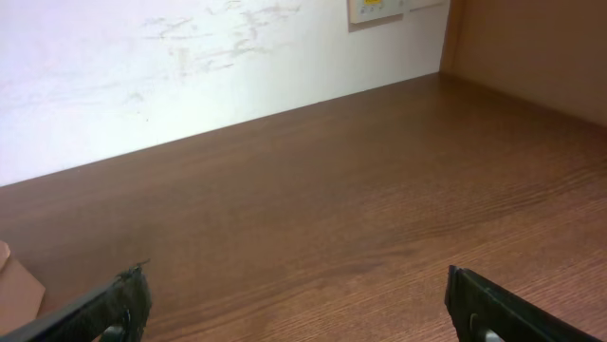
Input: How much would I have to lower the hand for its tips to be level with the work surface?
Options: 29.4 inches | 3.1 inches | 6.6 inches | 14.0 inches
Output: 6.6 inches
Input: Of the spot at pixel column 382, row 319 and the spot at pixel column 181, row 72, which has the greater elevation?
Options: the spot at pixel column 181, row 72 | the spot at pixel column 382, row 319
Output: the spot at pixel column 181, row 72
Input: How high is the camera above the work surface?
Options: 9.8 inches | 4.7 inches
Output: 9.8 inches
